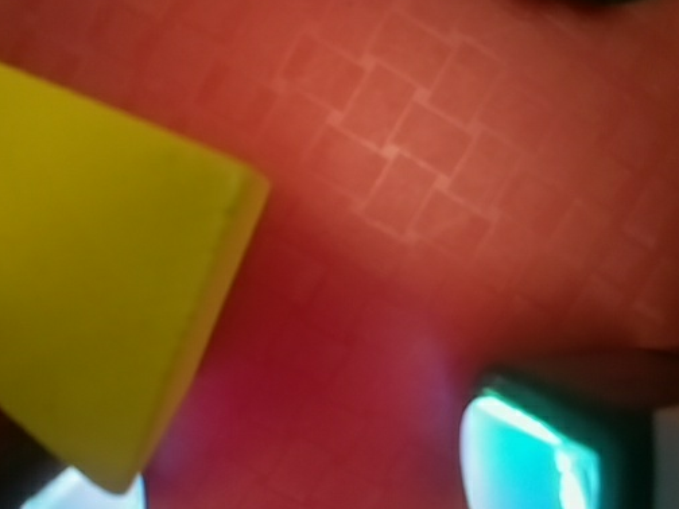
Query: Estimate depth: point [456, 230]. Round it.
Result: Around 8 centimeters.
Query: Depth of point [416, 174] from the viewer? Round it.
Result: About 8 centimeters.
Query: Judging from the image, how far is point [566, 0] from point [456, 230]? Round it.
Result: ~4 centimeters
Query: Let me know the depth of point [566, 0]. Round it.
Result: Approximately 8 centimeters.
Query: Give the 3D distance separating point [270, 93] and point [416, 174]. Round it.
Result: Around 3 centimeters, point to point.
